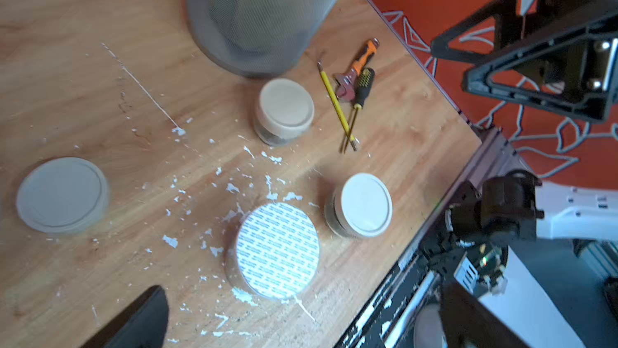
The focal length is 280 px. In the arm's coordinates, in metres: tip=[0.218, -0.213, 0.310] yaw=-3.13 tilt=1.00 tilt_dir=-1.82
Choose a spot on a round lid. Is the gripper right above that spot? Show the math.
Round lid: pixel (276, 240)
Where the gripper would land: (212, 296)
Gap right in the picture ≈ 0.042 m
Gap up in the picture ≈ 0.045 m
Picture right, in the arm's axes = (cos(yaw), sin(yaw)) = (cos(-3.13), sin(-3.13)) = (-1.000, -0.012)
Picture up, in the arm's axes = (-sin(yaw), cos(yaw)) = (0.012, -1.000)
Move = gap right × picture right + gap up × picture up = 0.042 × (-1.000, -0.012) + 0.045 × (0.012, -1.000) = (-0.041, -0.046) m
New position = tip + move = (0.218, -0.213) + (-0.041, -0.046) = (0.177, -0.259) m
Distance to move = √((-0.041)² + (-0.046)²) = 0.062 m
Lined up (within 0.02 m)? 0.062 ≥ 0.02, so no
